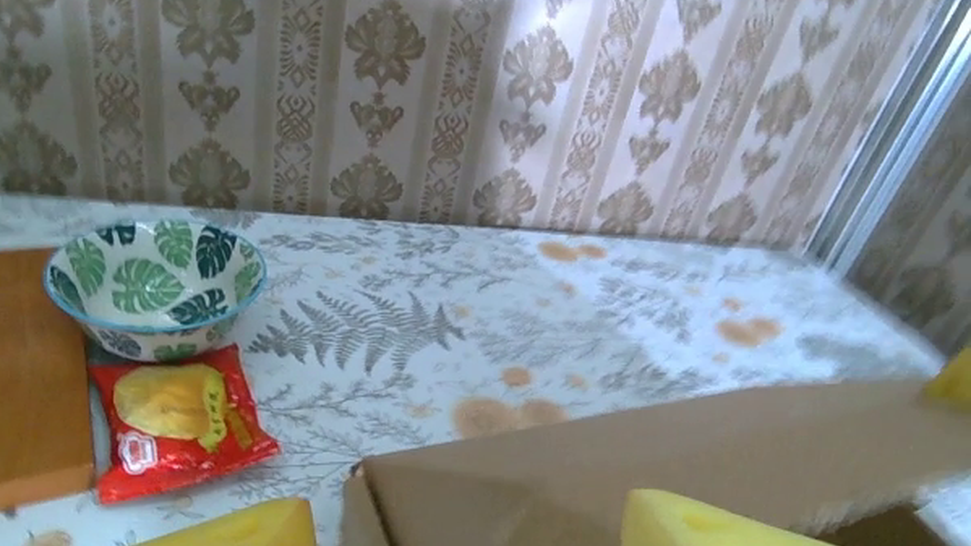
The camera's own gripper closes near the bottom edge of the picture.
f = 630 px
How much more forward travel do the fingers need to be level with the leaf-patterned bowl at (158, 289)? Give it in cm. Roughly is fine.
31 cm
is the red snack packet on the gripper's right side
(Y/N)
N
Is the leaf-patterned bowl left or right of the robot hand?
left
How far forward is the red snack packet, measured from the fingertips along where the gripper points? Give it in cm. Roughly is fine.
20 cm
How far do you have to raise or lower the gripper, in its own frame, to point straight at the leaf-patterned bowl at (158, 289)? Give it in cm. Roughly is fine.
11 cm down
